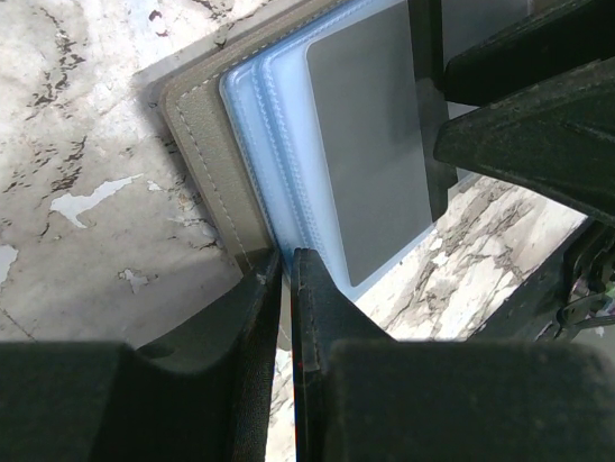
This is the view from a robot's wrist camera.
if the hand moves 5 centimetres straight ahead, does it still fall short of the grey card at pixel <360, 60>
No

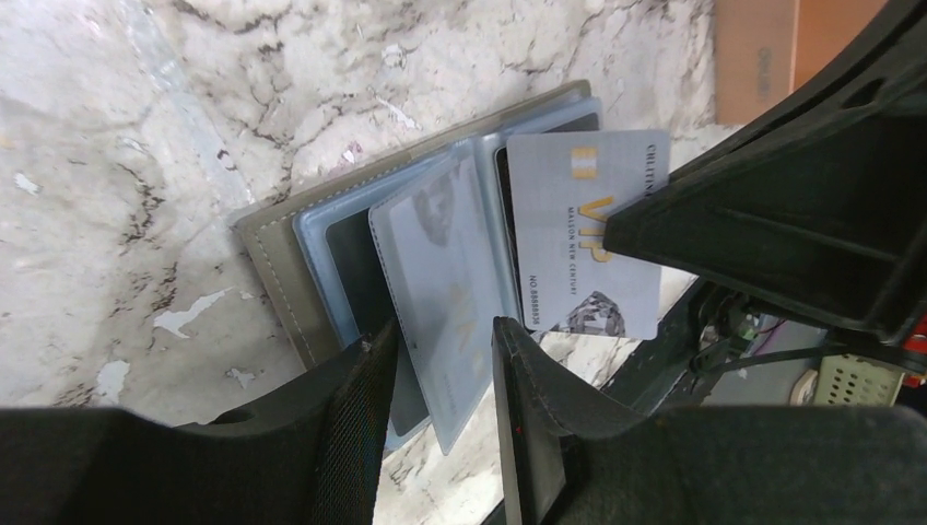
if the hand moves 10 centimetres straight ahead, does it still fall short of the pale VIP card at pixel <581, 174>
No

